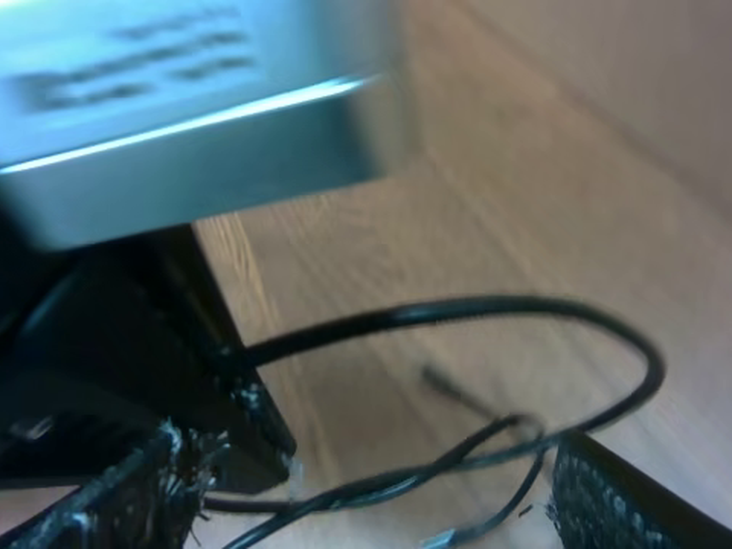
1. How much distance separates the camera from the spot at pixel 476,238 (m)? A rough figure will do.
Depth: 0.45 metres.
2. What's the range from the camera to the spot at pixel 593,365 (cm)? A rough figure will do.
37 centimetres.
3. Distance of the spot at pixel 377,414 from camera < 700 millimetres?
Yep.
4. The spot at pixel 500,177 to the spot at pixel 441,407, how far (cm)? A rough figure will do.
~24 centimetres
